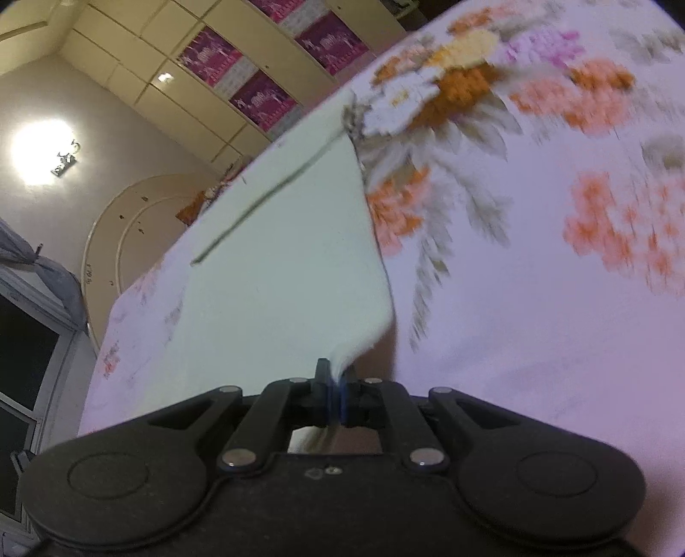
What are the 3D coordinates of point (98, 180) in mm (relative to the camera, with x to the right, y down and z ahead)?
(-1592, -768, 1579)

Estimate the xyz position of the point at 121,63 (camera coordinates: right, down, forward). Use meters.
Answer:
(-1.850, -1.989, 1.693)

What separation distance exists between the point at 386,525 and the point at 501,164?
0.239 m

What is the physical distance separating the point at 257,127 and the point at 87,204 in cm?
156.6

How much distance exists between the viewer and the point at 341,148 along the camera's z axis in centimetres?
38.7

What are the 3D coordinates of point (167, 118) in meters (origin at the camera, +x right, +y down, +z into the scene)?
(-1.510, -1.563, 2.208)

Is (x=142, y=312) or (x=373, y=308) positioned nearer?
(x=373, y=308)

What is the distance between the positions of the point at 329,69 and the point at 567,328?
271.4 cm

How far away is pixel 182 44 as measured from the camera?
68.39 inches

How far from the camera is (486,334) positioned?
15.9 centimetres

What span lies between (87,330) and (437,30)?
1.726 metres

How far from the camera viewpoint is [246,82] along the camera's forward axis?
2.112 m

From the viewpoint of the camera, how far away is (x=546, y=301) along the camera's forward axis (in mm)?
141

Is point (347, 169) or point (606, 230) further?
point (347, 169)

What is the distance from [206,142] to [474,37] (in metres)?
2.743

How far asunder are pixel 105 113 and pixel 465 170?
2.883 meters

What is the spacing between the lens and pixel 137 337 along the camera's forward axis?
24.36 inches

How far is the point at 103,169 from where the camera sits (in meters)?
1.635

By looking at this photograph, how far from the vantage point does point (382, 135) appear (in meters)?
0.342

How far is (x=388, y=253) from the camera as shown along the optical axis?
245 millimetres

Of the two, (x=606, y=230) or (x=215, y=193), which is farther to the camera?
(x=215, y=193)

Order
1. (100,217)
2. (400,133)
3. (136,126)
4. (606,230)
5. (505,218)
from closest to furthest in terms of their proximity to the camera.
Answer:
(606,230)
(505,218)
(400,133)
(100,217)
(136,126)

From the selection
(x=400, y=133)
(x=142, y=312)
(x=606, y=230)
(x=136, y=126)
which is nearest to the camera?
(x=606, y=230)
